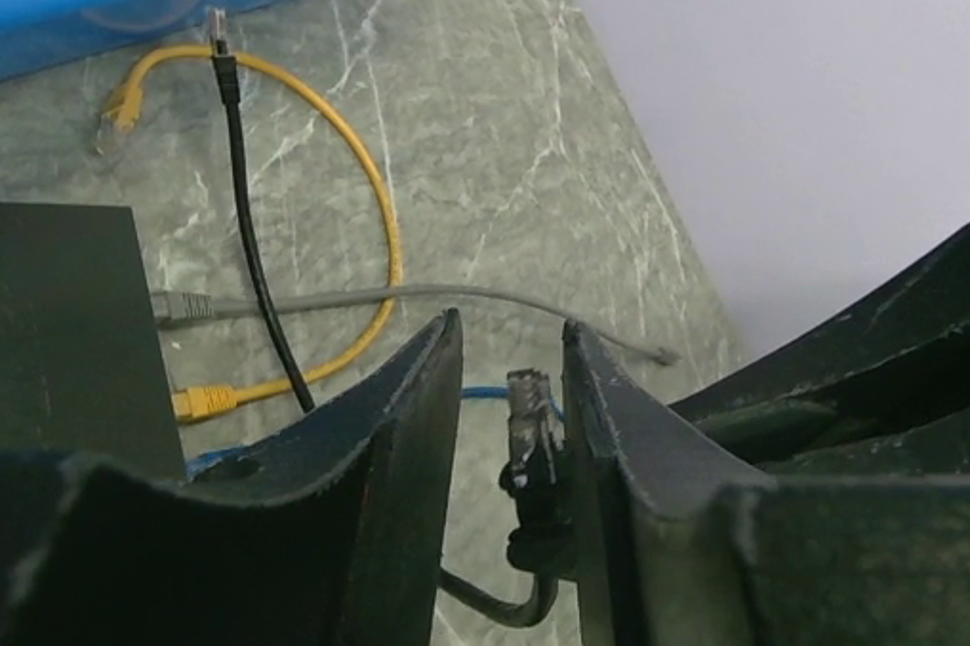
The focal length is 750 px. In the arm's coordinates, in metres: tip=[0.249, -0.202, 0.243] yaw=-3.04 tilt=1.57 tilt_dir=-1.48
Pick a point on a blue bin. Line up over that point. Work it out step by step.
Blue bin: pixel (12, 20)
Spot straight below the gripper: (60, 554)
Gap right in the image ~ -0.102 m
Gap up in the image ~ 0.099 m
Image right, in the arm's axes = (cos(yaw), sin(yaw)) = (cos(-3.04), sin(-3.04)) = (-0.995, -0.101)
Image up, in the arm's axes = (-sin(yaw), cos(yaw)) = (0.101, -0.995)
Move = gap right * image right + gap up * image up = -0.102 * (-0.995, -0.101) + 0.099 * (0.101, -0.995) = (0.111, -0.088) m
New position = tip + move = (0.249, -0.202) + (0.111, -0.088) = (0.360, -0.290) m
Distance to move = sqrt(0.111**2 + (-0.088)**2) = 0.142 m
Lined up already (within 0.02 m)? 0.142 >= 0.02, so no
